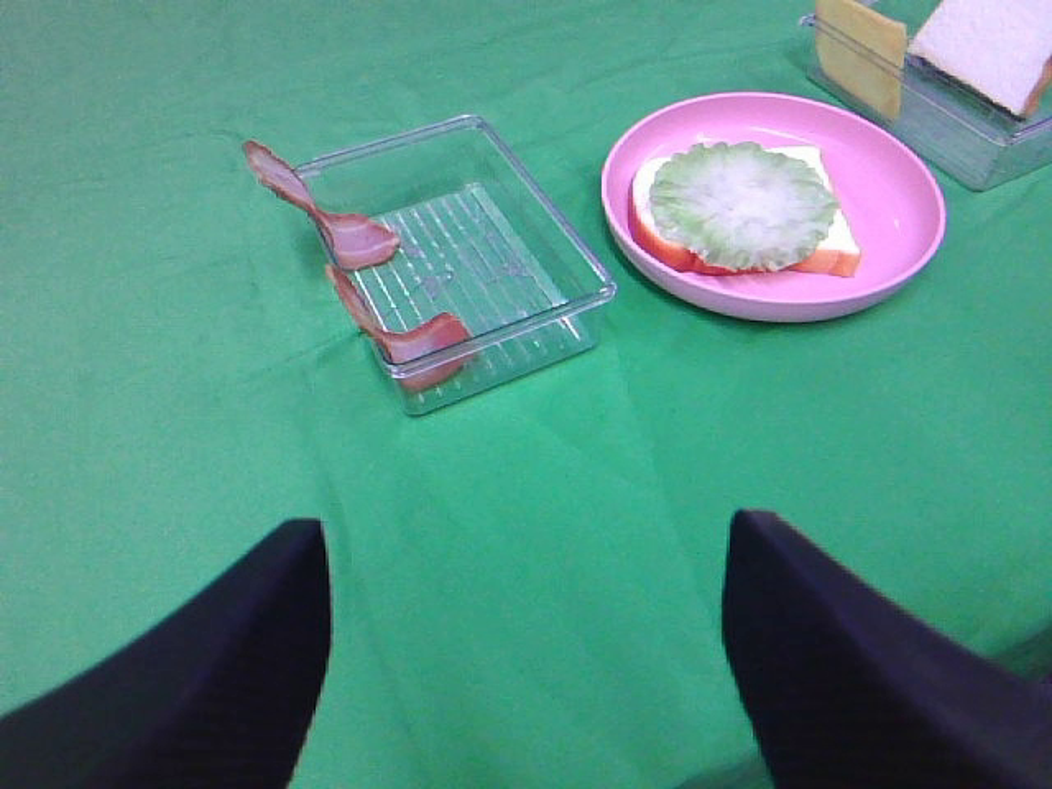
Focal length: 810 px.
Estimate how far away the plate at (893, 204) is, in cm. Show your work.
Physical size ≈ 20.7 cm
Edge pixels: (604, 207), (944, 207)
Size in the image = 944 - 604 = 340 px
Depth = focal length · physical size / size in the image = 810 · 20.7 / 340 = 49.3 cm
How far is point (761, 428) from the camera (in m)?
0.433
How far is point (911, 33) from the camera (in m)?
0.694
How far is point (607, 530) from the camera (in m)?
0.397
